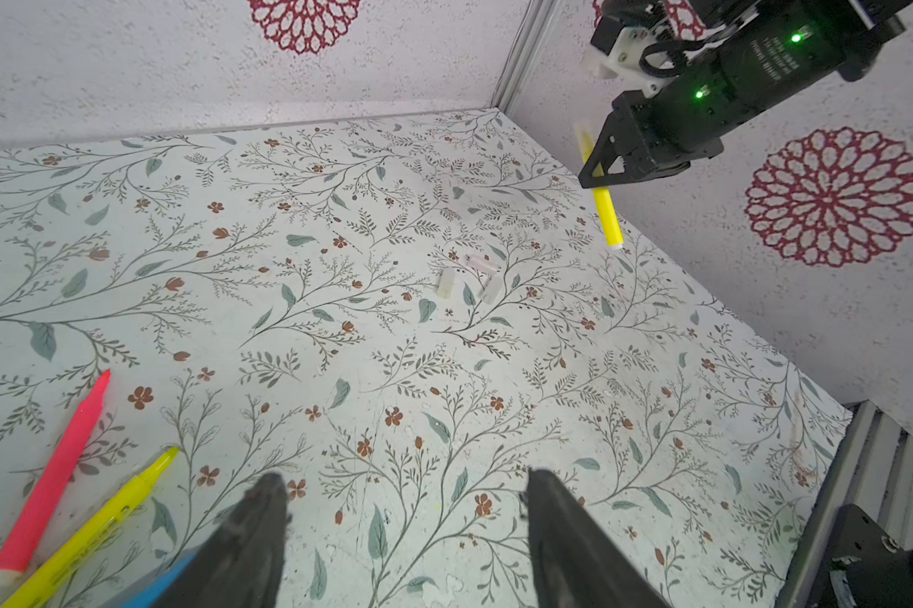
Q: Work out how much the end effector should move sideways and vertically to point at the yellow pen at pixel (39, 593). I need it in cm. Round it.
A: 20 centimetres to the left / 16 centimetres down
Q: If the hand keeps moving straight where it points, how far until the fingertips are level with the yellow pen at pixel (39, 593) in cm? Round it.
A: 6 centimetres
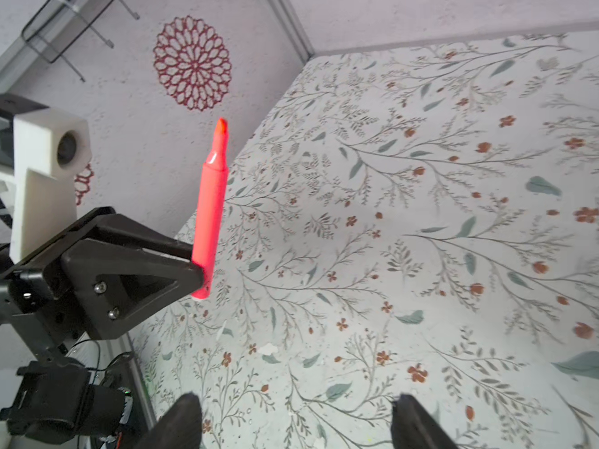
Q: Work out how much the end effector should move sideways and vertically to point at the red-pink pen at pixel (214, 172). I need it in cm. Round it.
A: 4 centimetres to the left / 4 centimetres up
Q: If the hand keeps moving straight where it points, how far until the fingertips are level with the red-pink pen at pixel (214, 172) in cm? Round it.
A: 11 centimetres
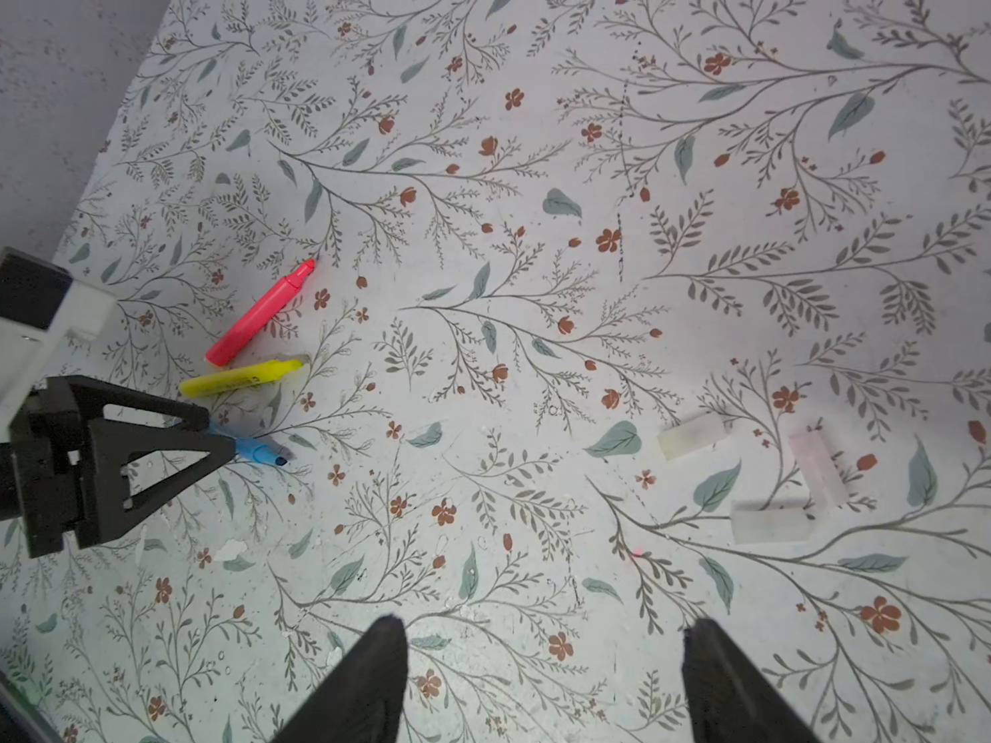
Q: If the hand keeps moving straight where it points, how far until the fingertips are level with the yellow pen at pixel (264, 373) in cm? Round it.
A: 26 centimetres
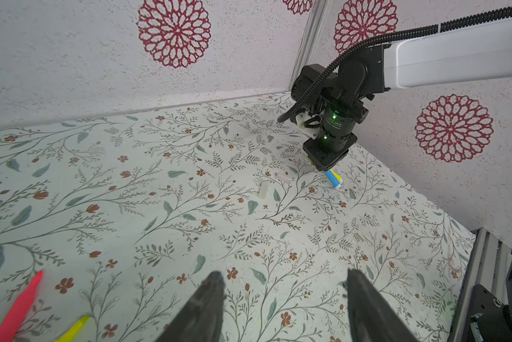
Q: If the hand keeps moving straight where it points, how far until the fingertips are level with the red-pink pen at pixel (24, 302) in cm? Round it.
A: 9 centimetres
